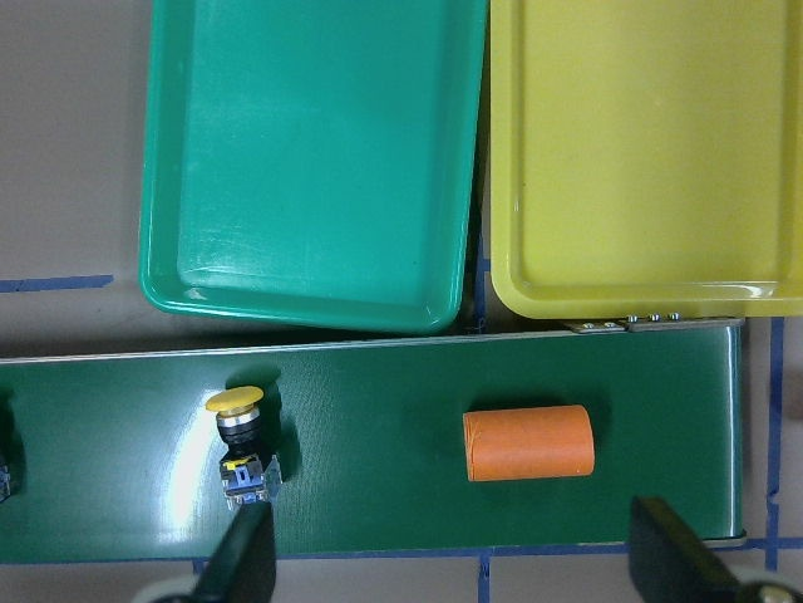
[request] In the wrist camera image, what side-to-side and up-down translation aligns the tool tip with the yellow tray at (648, 132), in inches? Round it. Count left and down as positive.
[reply] -7, -6
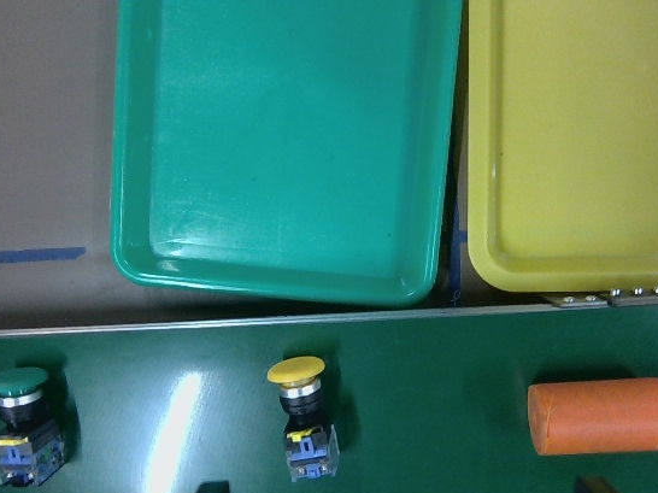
[request] In the wrist camera image, what side-to-side and up-down translation aligns the tool tip with the teal tray at (283, 127), in inches? Round it. Positive means left and down.
[reply] 3, -6
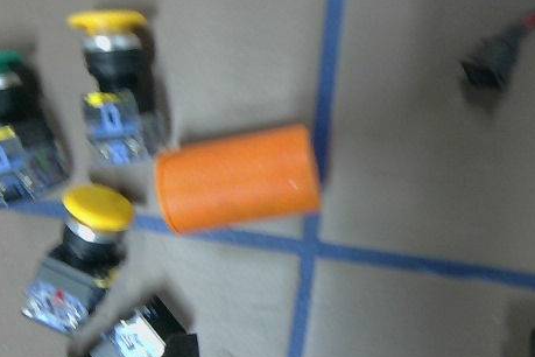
[request] In the wrist camera image, what side-to-side and up-down translation aligns the tool tip with the plain orange cylinder at (257, 176), in inches? Round it. Count left and down as positive.
[reply] 2, -1
